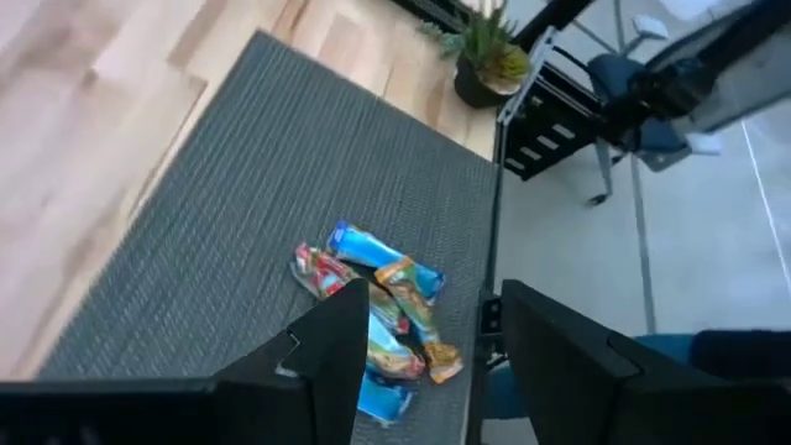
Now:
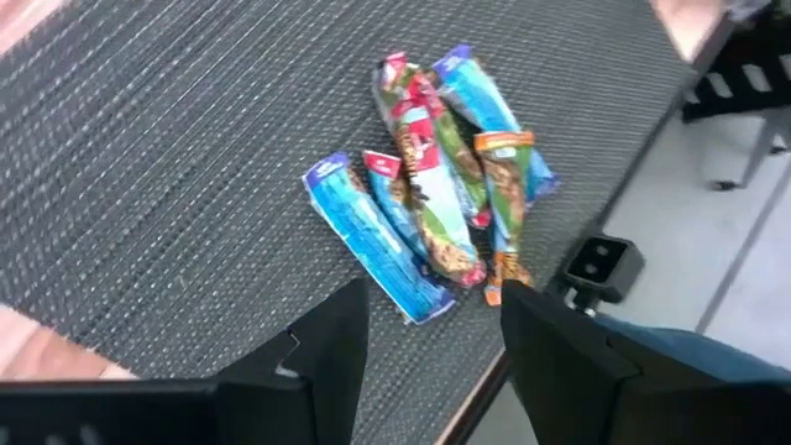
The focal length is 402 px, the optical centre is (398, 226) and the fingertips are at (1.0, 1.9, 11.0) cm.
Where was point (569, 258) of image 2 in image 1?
[478, 323]
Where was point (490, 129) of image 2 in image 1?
[382, 264]
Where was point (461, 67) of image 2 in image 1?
[345, 235]
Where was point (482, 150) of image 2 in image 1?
[383, 280]
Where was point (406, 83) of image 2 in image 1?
[314, 263]
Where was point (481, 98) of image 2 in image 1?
[367, 248]
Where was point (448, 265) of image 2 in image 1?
[392, 368]
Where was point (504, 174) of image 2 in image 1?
[403, 290]
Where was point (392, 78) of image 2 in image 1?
[304, 264]
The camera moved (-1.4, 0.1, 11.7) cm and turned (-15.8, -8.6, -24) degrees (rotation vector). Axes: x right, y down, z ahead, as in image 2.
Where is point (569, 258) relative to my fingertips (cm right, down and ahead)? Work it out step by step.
In image 1: (478, 323)
Lens distortion: small
Without the rotation = (478, 323) rotated by (15.8, 8.6, 24) degrees = (513, 251)
Disparity in x = 513 - 569 = -56 px
Pixels from centre = 513 - 398 = 115 px
Depth = (focal length × move right - pixels from centre × move ahead) / disparity = (402 × (-1.4) - 115 × 11.7) / (-56) = (-562.8 - 1345.5) / (-56) = -1908.3 / (-56) = 34.1 cm
Right of the camera = (x - centre x) × depth / focal length = (569 - 398) × 34.1 / 402 = 14.5 cm
Down from the camera = (y - centre y) × depth / focal length = (258 - 226) × 34.1 / 402 = 2.7 cm
Offset = (right, down, depth) - fingertips = (14.5, 2.7, 34.1) - (1.0, 1.9, 11.0) = (13.5, 0.8, 23.1) cm
Between the fingers? no
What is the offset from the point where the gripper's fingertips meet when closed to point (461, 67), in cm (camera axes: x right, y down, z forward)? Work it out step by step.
In image 1: (345, 235)
Lens distortion: small
Without the rotation = (345, 235) rotated by (15.8, 8.6, 24) degrees = (428, 115)
Disparity in y = 115 - 67 = 48 px
Pixels from centre = 115 - 226 = -111 px
Depth = (focal length × move down - pixels from centre × move ahead) / disparity = (402 × 0.1 - (-111) × 11.7) / 48 = (40.2 - (-1298.7)) / 48 = 1338.9 / 48 = 27.9 cm
Right of the camera = (x - centre x) × depth / focal length = (461 - 398) × 27.9 / 402 = 4.4 cm
Down from the camera = (y - centre y) × depth / focal length = (67 - 226) × 27.9 / 402 = -11.0 cm
Offset = (right, down, depth) - fingertips = (4.4, -11.0, 27.9) - (1.0, 1.9, 11.0) = (3.4, -12.9, 16.9) cm
Between the fingers? no
